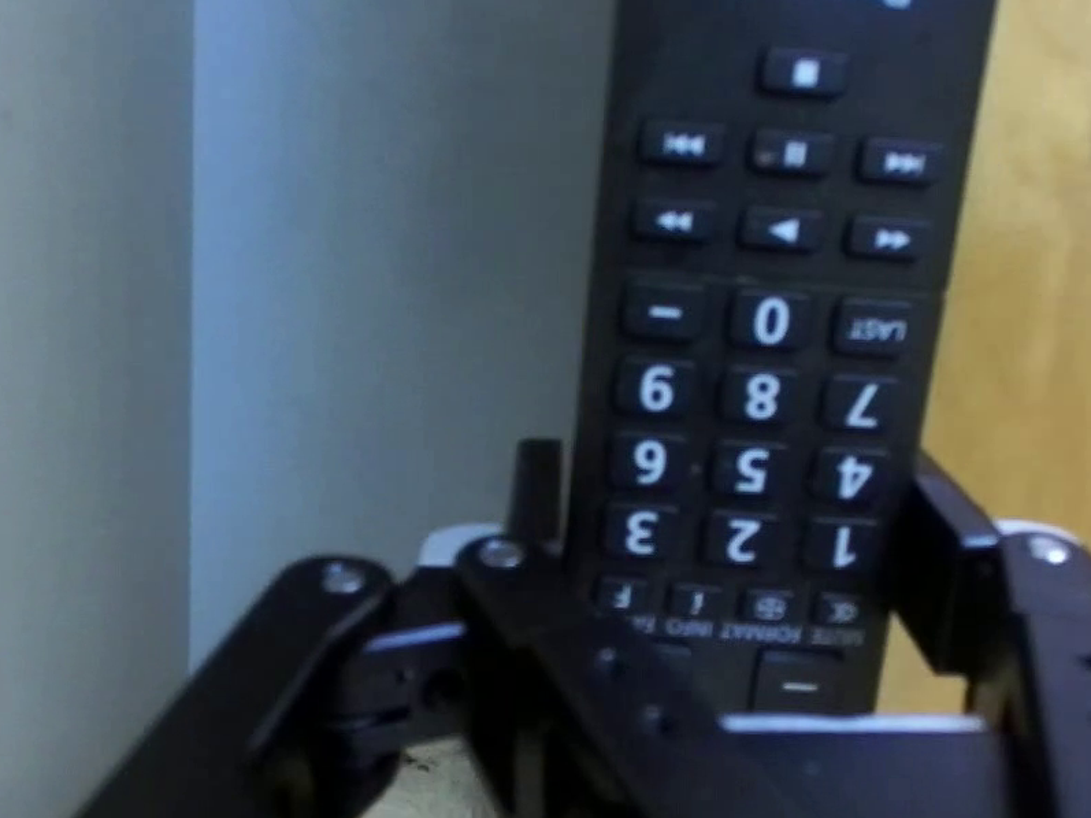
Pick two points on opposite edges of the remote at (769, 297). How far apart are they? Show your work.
True span ≈ 4.9 cm
Endpoints: (590, 279), (941, 316)
Span in the image = sqrt((941 - 590)^2 + (316 - 279)^2) = 353 px
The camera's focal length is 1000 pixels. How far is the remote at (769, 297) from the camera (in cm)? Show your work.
Depth = focal length * true span / span in the image = 1000 * 4.9 / 353 = 13.9 cm
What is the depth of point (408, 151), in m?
0.397
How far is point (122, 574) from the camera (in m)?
0.372
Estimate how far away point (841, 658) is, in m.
0.149
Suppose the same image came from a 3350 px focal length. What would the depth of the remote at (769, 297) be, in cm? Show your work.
Depth = focal length * true span / span in the image = 3350 * 4.9 / 353 = 46.5 cm
